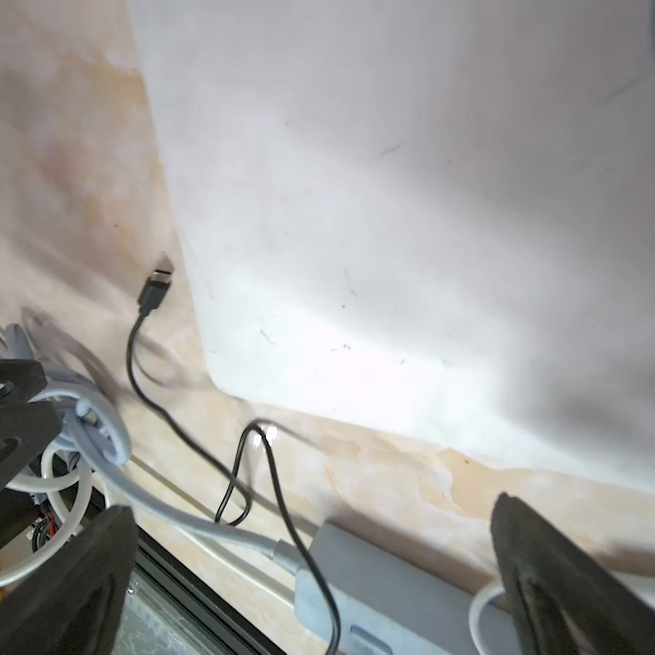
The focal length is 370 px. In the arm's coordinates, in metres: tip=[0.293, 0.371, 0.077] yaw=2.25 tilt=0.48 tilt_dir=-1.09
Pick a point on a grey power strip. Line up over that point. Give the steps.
Grey power strip: at (405, 612)
Where the gripper would land: (375, 418)
Offset right in the image ≈ 0.021 m
Offset up in the image ≈ -0.080 m
Image right, in the arm's axes = (cos(yaw), sin(yaw)) = (cos(2.25), sin(2.25)) = (-0.628, 0.778)
Image up, in the arm's axes = (-sin(yaw), cos(yaw)) = (-0.778, -0.628)
Move = offset right · image right + offset up · image up = 0.021 · (-0.628, 0.778) + (-0.080) · (-0.778, -0.628) = (0.049, 0.067) m
Goal = tip + move = (0.293, 0.371) + (0.049, 0.067) = (0.342, 0.438) m
Distance to move = √(0.049² + 0.067²) = 0.083 m
Lined up before moving (within 0.02 m)? 0.083 ≥ 0.02, so no
